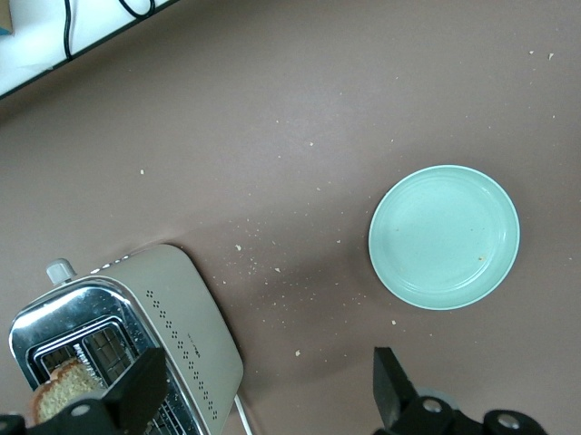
### What is the two-direction offset between the gripper axis and the bread slice, in centimetres? Format: JSON Count left and down as positive.
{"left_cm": 21.7, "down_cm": 11.7}

### What is the two-direction offset between the gripper axis and the pale green plate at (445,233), in centimetres? Format: JSON Count left and down as positive.
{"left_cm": -21.9, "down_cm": -1.7}

### Robot, how far are your fingertips from the toaster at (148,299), in centimetres? Format: JSON
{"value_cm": 25.1}

### Please report the distance between the lens and the pale green plate. Answer in centimetres. Format: JSON
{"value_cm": 48.4}

### How far to go forward till I'm level with the bread slice, in centimetres? Format: JSON
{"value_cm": 18.2}

